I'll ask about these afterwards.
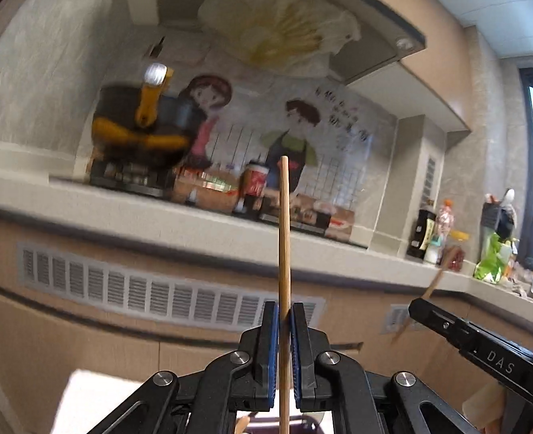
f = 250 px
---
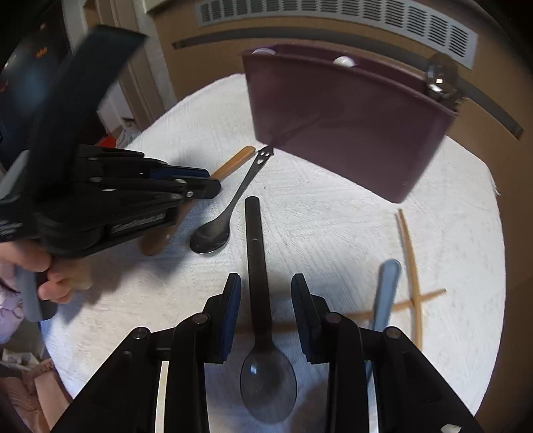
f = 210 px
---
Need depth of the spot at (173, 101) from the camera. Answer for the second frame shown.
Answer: About 57.7 cm.
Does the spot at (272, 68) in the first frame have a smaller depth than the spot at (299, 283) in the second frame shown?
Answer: No.
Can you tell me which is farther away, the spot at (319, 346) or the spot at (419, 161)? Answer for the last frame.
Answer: The spot at (419, 161).
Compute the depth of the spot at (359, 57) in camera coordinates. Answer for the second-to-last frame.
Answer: About 75.8 cm.
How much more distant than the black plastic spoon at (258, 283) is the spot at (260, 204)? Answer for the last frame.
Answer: About 3.8 cm.
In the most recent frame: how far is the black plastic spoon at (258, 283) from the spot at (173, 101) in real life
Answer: About 73.0 cm.
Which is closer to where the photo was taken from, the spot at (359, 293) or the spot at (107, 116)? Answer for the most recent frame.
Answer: The spot at (359, 293).
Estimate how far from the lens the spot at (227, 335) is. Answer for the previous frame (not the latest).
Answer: About 38.6 cm.
